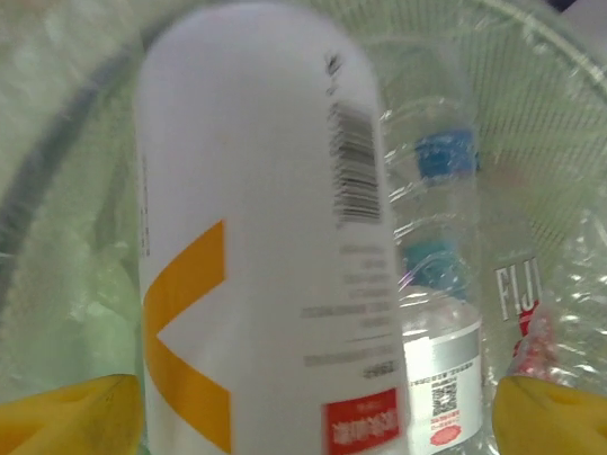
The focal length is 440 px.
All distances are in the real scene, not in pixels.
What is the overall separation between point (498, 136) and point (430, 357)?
118 millimetres

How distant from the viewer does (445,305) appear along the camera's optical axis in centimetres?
16.6

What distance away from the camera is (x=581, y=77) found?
0.176 meters

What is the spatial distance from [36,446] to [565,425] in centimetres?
7.6

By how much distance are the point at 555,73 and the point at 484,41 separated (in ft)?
0.108

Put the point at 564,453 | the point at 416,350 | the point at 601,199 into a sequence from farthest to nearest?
the point at 601,199 > the point at 416,350 > the point at 564,453

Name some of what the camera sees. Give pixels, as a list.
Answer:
- white orange-marked bottle (255, 243)

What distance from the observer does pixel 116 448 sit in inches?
3.10

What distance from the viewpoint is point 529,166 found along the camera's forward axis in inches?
8.69

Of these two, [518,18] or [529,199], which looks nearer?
[518,18]

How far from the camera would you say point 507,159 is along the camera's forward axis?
0.225m

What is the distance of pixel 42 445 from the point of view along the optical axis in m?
0.062

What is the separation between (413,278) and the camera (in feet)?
0.537

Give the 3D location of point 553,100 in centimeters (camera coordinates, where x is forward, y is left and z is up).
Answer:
(18.7, -10.7, 5.4)

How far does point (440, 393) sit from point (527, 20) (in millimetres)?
147

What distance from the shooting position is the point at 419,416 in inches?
6.46

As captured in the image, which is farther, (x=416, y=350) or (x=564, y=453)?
(x=416, y=350)

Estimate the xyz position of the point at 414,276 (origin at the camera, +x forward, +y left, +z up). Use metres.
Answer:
(0.164, -0.042, -0.018)
